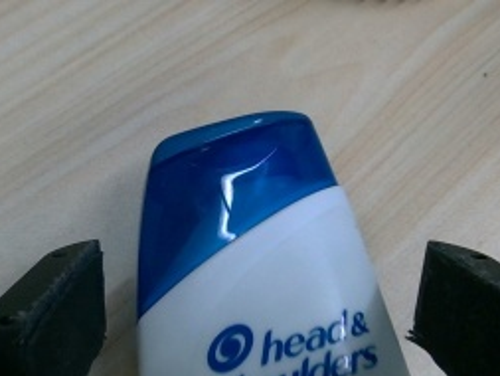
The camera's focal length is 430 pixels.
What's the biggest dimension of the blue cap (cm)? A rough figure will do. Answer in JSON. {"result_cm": 5}
